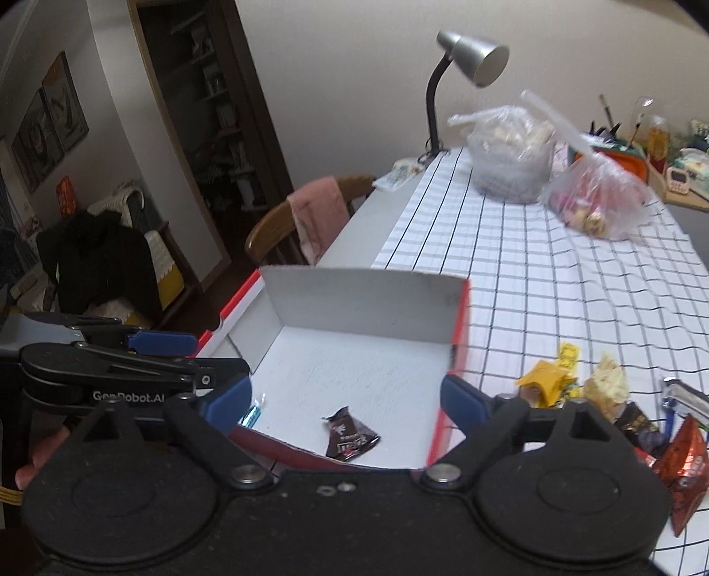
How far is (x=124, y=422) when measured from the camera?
0.068 meters

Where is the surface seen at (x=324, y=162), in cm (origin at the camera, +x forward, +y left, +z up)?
(118.3, 9.4, 53.2)

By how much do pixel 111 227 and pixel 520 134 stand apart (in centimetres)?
182.6

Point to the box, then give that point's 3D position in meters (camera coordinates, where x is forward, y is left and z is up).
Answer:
(355,301), at (0.415, -0.009, 0.001)

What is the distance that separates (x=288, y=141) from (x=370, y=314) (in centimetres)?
103.0

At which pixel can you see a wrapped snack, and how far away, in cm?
(349,436), 30.7 cm

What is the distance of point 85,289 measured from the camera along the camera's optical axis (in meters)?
1.200

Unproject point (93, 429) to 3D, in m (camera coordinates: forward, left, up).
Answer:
(0.064, 0.068, -0.034)

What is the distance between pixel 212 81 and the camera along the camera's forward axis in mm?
2359

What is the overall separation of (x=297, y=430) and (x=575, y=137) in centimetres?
64.3

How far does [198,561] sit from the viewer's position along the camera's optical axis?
0.109 ft

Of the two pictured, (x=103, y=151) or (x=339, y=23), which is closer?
(x=339, y=23)

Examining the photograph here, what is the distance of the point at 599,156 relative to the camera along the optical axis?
0.425 m

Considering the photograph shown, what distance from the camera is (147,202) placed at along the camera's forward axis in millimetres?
1662

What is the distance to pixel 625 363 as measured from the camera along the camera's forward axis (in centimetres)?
29.7

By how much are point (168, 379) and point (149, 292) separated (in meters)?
1.672

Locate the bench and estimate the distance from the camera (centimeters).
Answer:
[577, 282], 42.0 centimeters

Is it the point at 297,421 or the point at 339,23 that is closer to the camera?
the point at 297,421

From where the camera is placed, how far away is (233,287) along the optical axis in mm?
2047
